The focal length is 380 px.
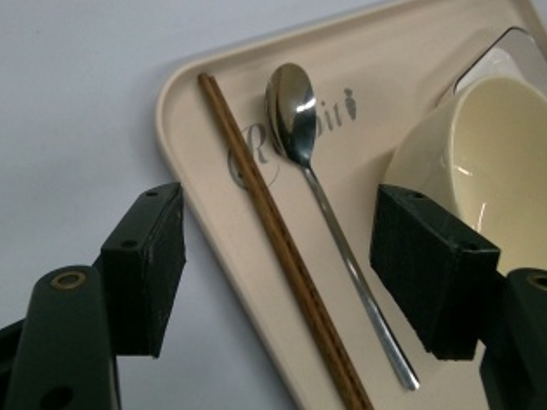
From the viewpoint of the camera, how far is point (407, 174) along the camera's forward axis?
0.193m

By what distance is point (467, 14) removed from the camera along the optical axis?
325 millimetres

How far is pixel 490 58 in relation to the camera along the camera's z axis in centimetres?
33.0

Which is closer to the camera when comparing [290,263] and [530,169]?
[290,263]

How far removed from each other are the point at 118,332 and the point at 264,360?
4.37 inches

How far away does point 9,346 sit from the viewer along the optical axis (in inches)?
2.51

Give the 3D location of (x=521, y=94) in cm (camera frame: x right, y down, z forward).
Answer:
(13.1, -5.8, 21.1)

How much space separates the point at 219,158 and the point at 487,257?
0.128 metres

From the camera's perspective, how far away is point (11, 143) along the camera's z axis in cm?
13.9

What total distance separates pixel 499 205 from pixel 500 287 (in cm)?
19.6

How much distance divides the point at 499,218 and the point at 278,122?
0.156 metres

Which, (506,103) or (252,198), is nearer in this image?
(252,198)

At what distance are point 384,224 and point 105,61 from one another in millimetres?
142

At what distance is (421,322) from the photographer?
0.279 ft

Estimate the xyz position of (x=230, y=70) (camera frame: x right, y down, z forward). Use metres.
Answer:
(-0.023, -0.069, 0.193)

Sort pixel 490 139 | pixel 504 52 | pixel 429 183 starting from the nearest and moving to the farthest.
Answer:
pixel 429 183
pixel 490 139
pixel 504 52

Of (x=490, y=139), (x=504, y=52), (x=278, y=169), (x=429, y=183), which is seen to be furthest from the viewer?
(x=504, y=52)

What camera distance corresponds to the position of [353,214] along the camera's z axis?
0.216m

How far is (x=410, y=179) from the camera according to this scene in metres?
0.189

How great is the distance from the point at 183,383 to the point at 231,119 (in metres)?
0.121

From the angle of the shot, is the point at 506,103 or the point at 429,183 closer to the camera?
the point at 429,183

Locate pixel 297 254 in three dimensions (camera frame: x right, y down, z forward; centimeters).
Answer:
(1.1, 2.4, 18.8)

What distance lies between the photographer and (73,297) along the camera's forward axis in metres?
0.063
